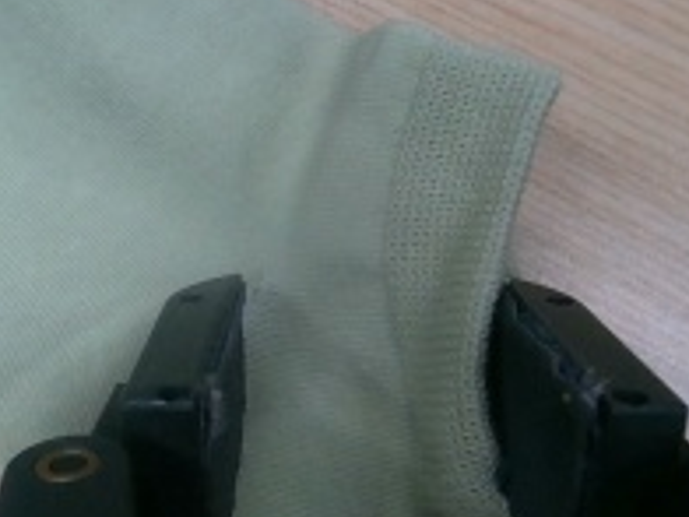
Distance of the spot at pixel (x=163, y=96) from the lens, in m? 0.109 m
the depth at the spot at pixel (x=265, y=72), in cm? 11.2 cm
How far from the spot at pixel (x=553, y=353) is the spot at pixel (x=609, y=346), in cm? 0.6 cm
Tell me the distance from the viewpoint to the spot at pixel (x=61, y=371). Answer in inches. 3.7 in
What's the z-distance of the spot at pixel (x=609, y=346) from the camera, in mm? 80 mm
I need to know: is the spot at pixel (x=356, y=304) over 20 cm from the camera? no
